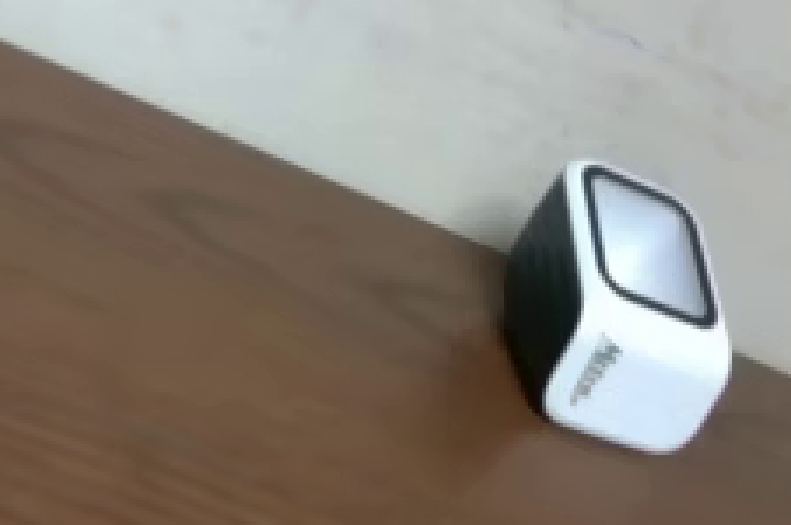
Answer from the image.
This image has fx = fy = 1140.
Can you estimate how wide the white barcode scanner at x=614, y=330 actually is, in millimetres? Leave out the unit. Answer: 114
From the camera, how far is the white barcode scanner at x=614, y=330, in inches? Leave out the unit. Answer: 20.0
